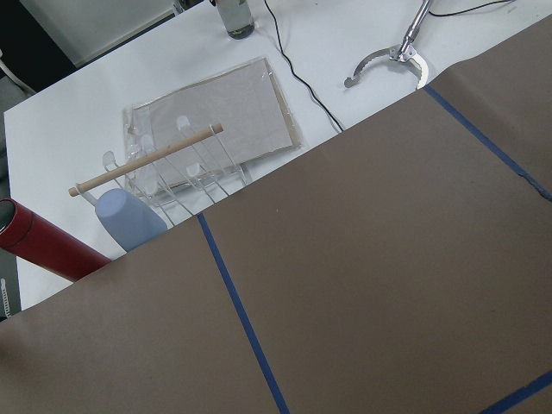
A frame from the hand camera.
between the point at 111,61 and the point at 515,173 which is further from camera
the point at 111,61
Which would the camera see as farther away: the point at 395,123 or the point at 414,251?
the point at 395,123
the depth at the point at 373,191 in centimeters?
about 55.9cm
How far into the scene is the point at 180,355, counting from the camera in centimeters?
about 51.4cm
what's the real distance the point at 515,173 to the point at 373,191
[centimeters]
about 18.0cm
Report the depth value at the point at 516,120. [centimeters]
about 55.5cm
